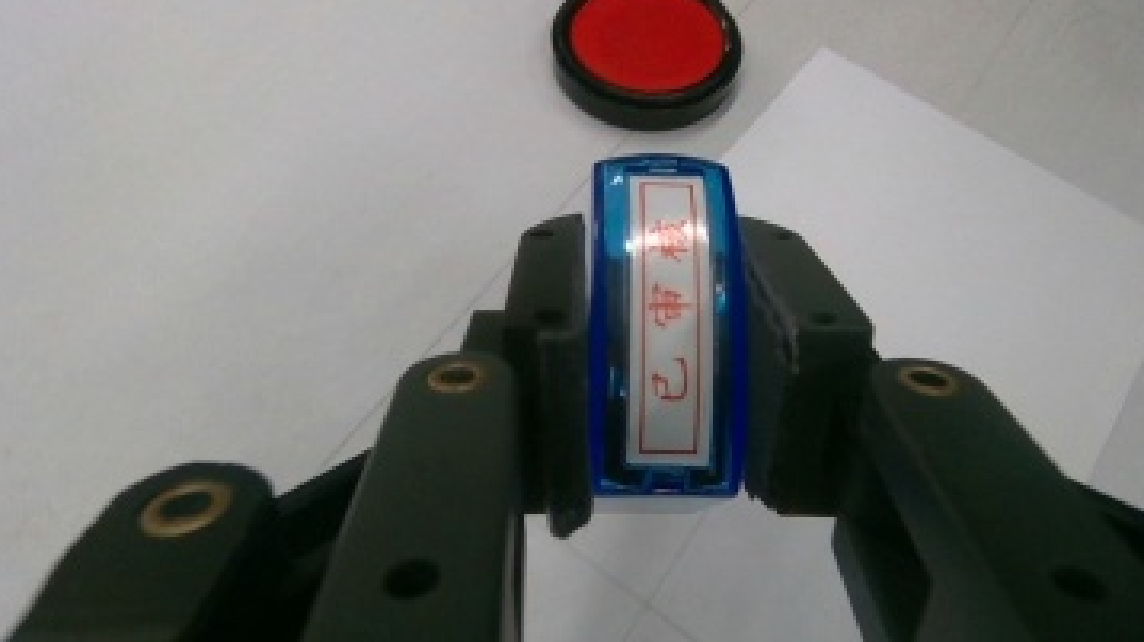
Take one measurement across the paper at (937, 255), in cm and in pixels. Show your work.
Physical size ≈ 14.7 cm
Opposite edges: (737, 144), (1137, 366)
Apparent size = √((1137 - 737)² + (366 - 144)²) = 457 px
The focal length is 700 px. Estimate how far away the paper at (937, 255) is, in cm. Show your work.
Distance from the camera = focal length × physical size / apparent size = 700 × 14.7 / 457 = 22.5 cm
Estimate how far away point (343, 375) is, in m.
0.201
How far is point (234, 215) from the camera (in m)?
0.222
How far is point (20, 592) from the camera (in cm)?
17.2
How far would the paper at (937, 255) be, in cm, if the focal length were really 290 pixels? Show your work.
Distance from the camera = focal length × physical size / apparent size = 290 × 14.7 / 457 = 9.3 cm
